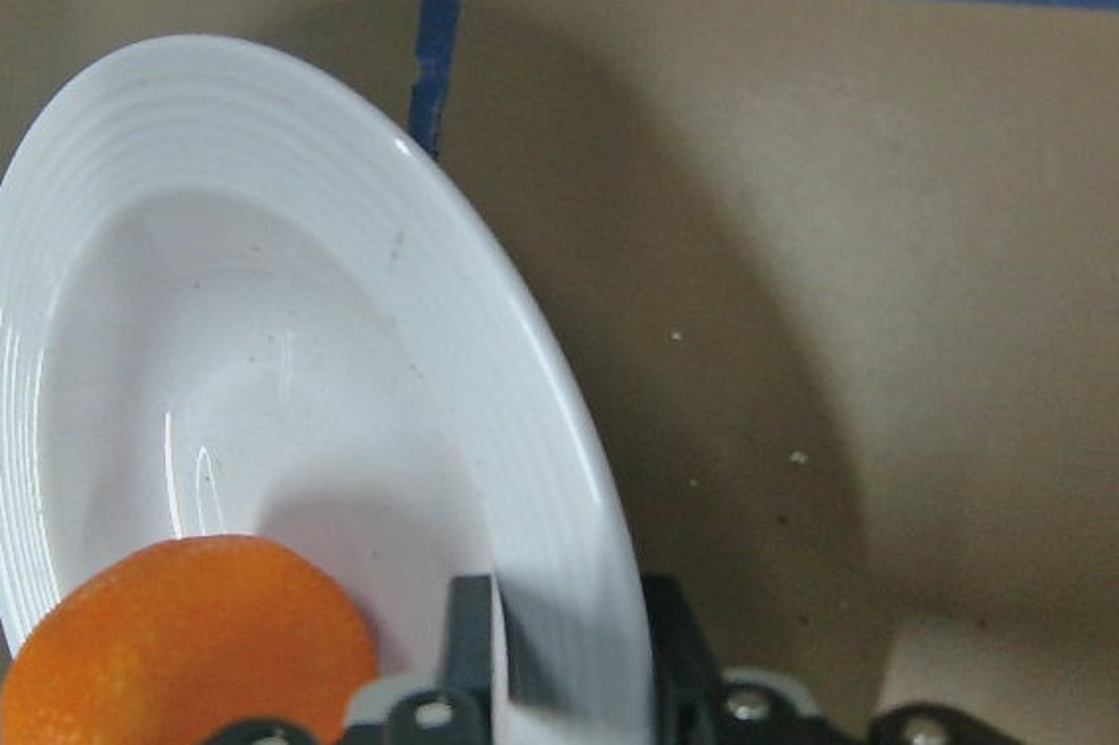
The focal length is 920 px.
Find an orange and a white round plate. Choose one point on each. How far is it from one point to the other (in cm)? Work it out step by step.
Orange: pixel (201, 633), depth ≈ 16.8 cm
White round plate: pixel (249, 322), depth ≈ 21.5 cm
Gap across the image ≈ 5.6 cm
Depth gap = 21.5 − 16.8 = 4.7 cm
Total distance = √(gap across the image² + depth gap²) = √(5.6² + 4.7²) = 7.3 cm
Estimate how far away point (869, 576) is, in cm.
14.3
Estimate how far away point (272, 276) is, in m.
0.202
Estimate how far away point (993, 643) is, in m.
0.133
